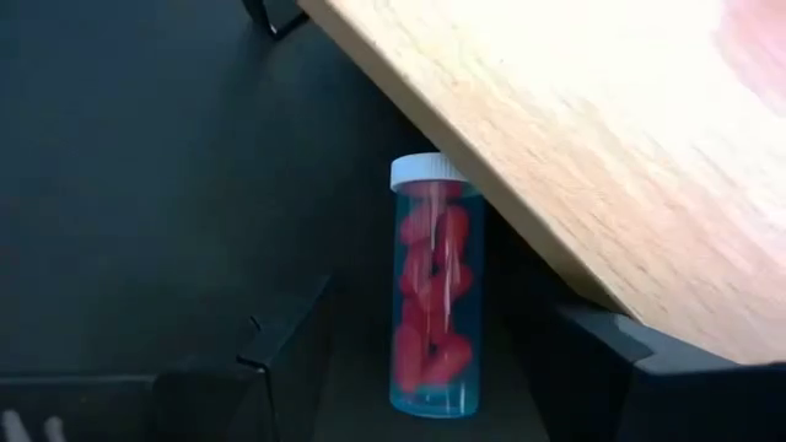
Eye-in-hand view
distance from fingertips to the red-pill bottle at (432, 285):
1.6 cm
